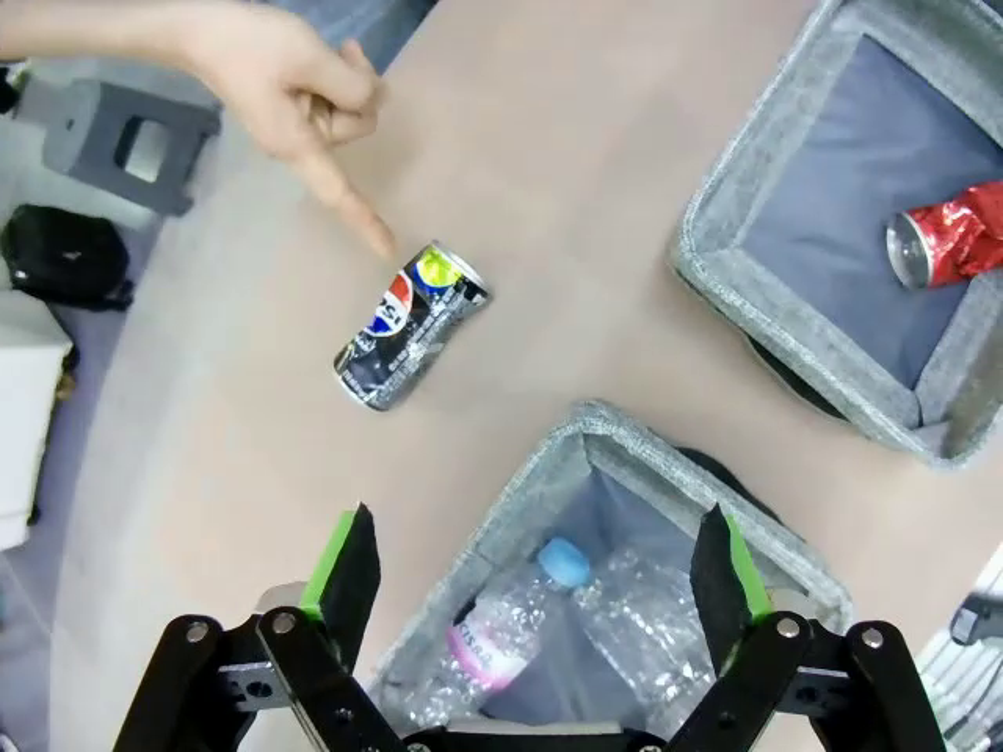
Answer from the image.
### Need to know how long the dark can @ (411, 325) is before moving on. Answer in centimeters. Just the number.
11.6

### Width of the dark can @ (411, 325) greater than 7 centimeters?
No

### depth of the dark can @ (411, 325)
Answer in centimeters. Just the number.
36.3

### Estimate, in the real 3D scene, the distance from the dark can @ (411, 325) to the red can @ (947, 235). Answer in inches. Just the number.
15.0

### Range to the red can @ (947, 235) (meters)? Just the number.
0.295

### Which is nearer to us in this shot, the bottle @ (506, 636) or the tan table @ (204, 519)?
bottle

